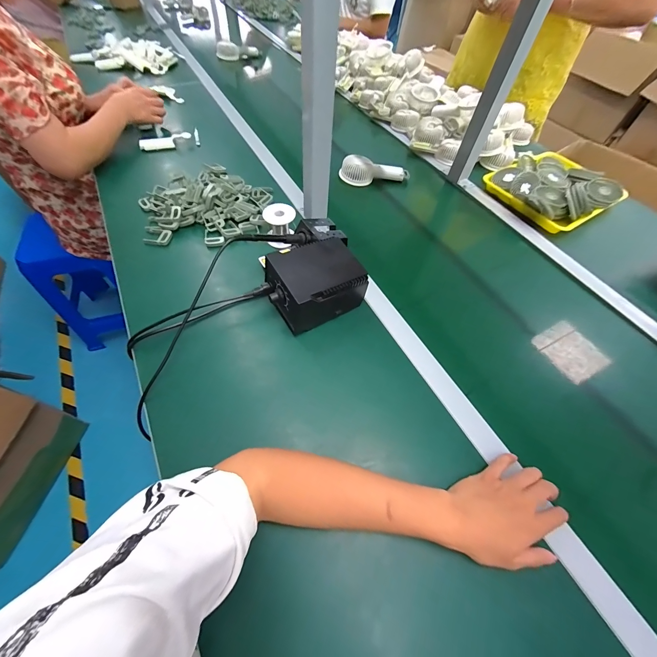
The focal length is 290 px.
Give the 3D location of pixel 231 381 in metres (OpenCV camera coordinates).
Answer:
(-0.166, 0.091, 0.494)

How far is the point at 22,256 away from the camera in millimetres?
927

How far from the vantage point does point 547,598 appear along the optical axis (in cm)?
32.6

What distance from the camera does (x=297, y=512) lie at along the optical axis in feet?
1.062

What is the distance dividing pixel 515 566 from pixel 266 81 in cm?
232.3

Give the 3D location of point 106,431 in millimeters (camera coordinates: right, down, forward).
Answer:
(-848, 392, 1108)

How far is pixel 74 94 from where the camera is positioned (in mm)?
692

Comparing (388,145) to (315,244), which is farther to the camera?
(388,145)

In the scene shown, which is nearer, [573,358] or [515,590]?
[515,590]

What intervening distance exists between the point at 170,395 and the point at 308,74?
53.4 cm

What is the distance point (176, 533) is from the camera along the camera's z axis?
23.3 centimetres

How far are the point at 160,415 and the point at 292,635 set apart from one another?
327mm

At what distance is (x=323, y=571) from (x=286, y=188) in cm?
77.9

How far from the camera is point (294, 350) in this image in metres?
0.523

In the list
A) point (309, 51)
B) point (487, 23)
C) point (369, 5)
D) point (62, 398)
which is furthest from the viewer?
point (369, 5)

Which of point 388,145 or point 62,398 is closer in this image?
point 388,145

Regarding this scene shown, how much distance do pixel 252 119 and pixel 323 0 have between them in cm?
187.5

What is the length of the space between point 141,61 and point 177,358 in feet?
4.115

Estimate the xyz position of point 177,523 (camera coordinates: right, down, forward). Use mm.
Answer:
(-126, 162, 241)

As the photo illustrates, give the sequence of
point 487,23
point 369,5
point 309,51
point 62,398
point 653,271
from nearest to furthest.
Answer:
point 309,51
point 653,271
point 487,23
point 62,398
point 369,5

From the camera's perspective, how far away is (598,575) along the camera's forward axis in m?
0.352

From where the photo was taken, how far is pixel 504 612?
316mm

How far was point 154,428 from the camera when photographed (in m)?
0.440
